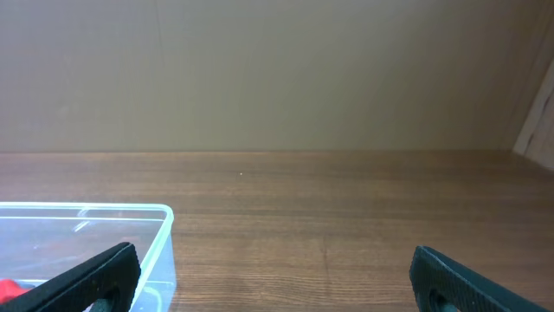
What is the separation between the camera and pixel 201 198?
0.471m

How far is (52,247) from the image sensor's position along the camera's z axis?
30.7cm

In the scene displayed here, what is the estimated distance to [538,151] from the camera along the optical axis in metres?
0.593

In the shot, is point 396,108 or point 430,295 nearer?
point 430,295

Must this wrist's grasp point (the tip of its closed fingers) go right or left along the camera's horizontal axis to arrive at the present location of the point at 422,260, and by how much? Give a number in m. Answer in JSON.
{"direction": "right", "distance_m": 0.047}

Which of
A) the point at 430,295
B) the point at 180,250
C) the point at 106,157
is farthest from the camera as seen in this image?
the point at 106,157

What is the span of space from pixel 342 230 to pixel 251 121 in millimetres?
321

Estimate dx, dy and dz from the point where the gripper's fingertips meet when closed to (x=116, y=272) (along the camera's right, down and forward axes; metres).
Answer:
(-0.046, 0.000, -0.013)

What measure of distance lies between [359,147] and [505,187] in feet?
0.900

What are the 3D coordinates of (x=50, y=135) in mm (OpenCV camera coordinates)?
(-507, -44, 630)

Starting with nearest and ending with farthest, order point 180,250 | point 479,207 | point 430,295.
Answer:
1. point 430,295
2. point 180,250
3. point 479,207

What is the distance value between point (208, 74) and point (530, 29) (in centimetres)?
63.9

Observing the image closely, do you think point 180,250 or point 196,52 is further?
point 196,52

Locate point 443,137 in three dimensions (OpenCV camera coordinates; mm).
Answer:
(388, -41, 639)

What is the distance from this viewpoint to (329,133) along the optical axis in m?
0.633

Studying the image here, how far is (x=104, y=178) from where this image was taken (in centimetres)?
53.0

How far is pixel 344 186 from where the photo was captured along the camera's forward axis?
1.650 feet

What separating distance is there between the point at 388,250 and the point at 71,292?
36.6cm

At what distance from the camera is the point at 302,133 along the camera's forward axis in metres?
0.632

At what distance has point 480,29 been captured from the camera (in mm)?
541

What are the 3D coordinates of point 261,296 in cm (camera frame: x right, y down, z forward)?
(-1.3, 15.1, 29.9)

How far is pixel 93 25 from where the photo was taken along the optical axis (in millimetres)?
533

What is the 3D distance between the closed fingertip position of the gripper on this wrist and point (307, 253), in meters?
0.280

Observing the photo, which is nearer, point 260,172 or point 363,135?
point 260,172

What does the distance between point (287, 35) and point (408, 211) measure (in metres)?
0.384

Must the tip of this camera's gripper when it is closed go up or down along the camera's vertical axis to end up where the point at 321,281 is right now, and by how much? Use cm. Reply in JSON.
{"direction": "down", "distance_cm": 10.8}

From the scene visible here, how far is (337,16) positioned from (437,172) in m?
0.360
